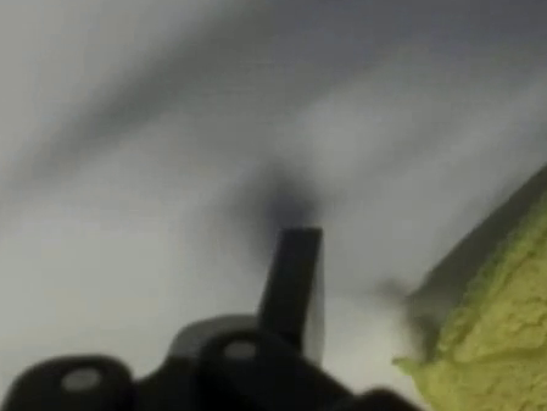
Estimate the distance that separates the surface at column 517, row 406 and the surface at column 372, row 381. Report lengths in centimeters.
About 3.0 cm apart.

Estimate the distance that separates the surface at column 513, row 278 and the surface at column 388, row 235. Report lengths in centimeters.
About 2.6 cm apart.

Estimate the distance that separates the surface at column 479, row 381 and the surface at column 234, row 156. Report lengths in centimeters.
About 6.7 cm apart.

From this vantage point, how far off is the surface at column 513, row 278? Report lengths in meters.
Estimated at 0.170 m.

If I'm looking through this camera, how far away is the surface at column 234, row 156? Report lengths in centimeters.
16.8 cm or so.

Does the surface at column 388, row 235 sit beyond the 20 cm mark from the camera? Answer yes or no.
No

